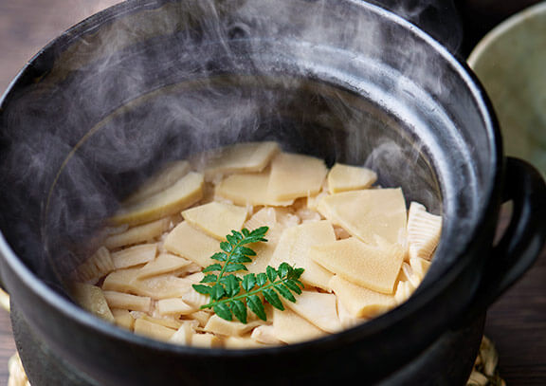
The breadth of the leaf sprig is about five centimetres.
